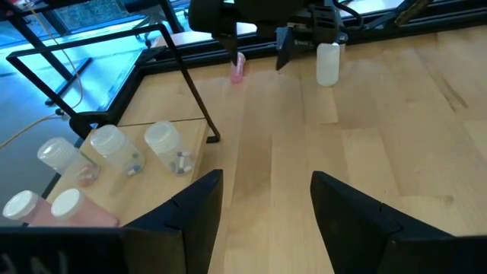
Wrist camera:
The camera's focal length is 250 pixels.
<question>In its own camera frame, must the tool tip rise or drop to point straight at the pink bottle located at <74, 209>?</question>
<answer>down</answer>
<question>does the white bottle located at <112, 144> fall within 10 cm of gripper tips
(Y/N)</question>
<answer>N</answer>
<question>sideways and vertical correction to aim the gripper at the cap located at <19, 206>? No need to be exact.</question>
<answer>left: 22 cm and down: 8 cm</answer>
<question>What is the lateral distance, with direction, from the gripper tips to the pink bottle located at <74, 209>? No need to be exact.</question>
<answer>left: 16 cm</answer>
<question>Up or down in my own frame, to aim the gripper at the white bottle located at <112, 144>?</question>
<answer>down</answer>
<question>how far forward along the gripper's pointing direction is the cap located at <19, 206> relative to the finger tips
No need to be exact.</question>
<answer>about 9 cm</answer>
